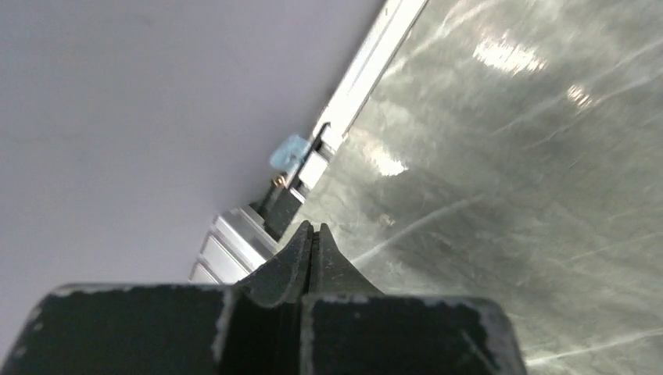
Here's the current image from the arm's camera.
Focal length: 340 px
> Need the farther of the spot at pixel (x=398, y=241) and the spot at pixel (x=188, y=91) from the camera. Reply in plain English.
Farther: the spot at pixel (x=398, y=241)
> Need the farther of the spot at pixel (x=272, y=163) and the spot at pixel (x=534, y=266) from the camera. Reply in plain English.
Farther: the spot at pixel (x=272, y=163)
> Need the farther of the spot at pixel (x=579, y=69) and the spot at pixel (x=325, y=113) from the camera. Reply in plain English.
Farther: the spot at pixel (x=325, y=113)
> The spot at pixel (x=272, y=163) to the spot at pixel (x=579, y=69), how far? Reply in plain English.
Approximately 18 cm.
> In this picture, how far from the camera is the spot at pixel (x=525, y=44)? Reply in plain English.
Around 13 cm.
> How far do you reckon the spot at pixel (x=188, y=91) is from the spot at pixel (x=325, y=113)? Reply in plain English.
Estimated: 11 cm.
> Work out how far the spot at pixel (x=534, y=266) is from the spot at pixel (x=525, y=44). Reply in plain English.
I'd say 9 cm.
